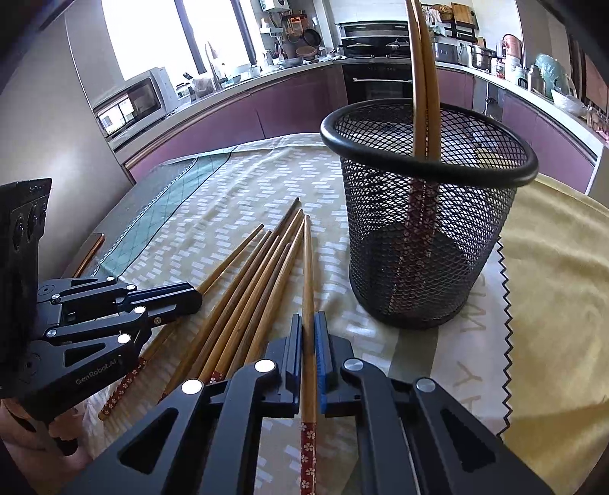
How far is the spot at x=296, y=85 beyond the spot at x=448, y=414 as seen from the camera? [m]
1.195m

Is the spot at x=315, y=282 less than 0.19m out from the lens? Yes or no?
yes

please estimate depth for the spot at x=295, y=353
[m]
0.088m

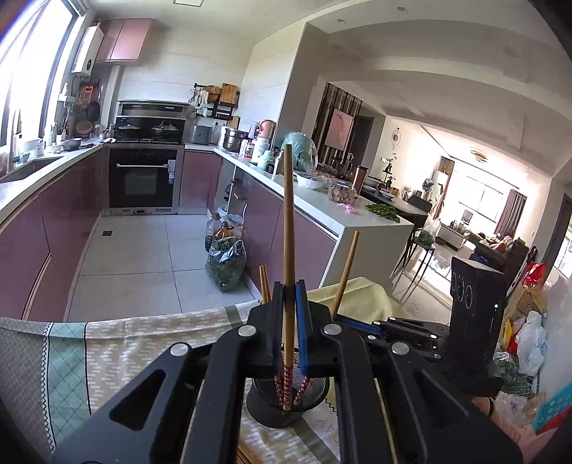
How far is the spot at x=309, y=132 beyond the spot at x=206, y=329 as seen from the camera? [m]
2.862m

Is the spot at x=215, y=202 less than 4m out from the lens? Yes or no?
yes

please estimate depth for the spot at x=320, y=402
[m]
0.179m

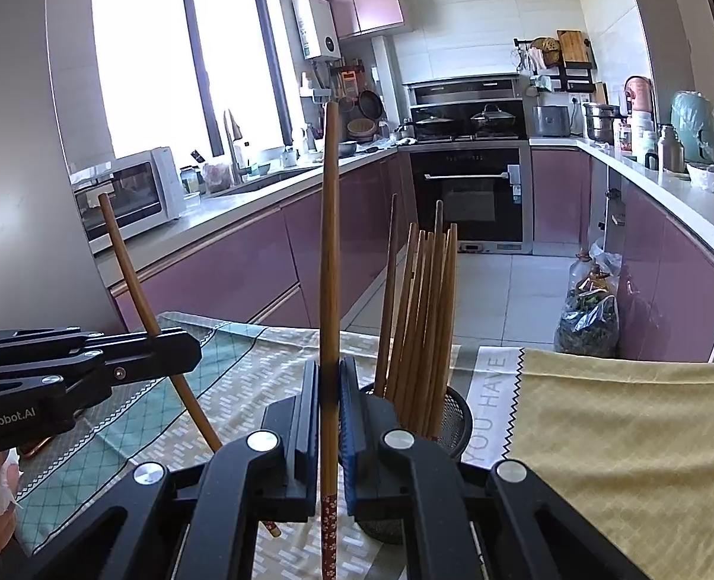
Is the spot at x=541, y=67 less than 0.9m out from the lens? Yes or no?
no

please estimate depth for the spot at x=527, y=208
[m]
2.155m

